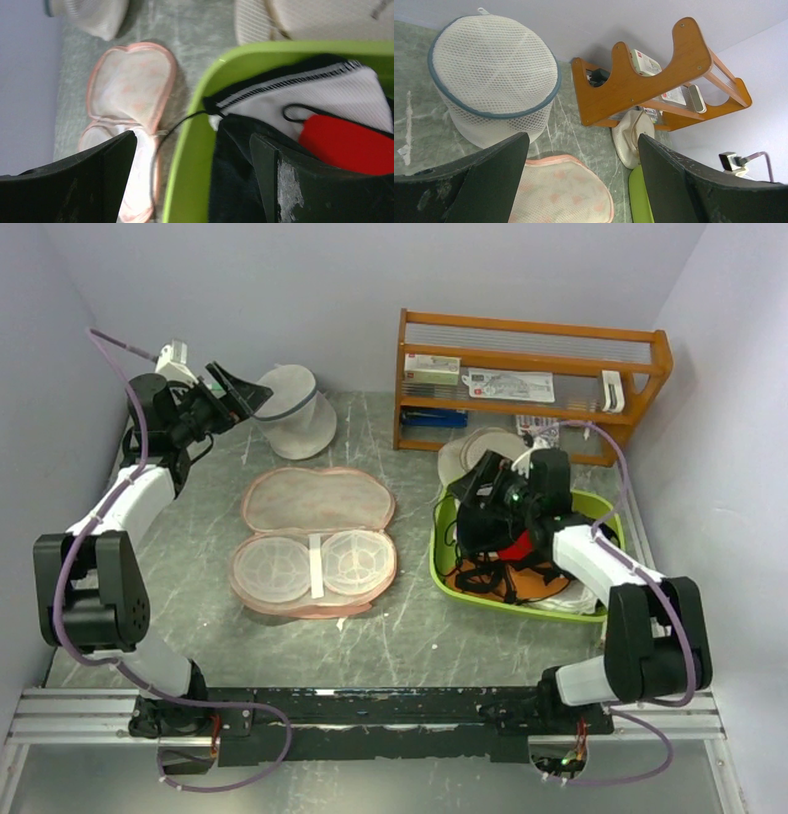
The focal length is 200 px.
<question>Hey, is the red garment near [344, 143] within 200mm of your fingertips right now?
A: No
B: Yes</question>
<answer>B</answer>
